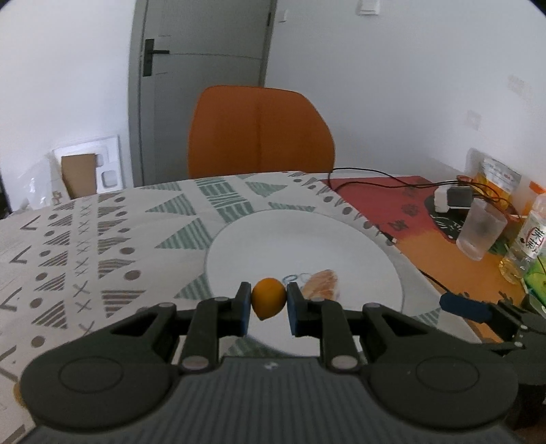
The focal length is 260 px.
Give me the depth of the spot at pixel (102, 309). 8.0 inches
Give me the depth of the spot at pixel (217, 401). 1.8 inches
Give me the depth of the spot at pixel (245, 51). 52.6 inches
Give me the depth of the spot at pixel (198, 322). 3.2 inches
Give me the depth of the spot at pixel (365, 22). 29.6 inches
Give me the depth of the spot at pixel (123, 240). 11.3 inches
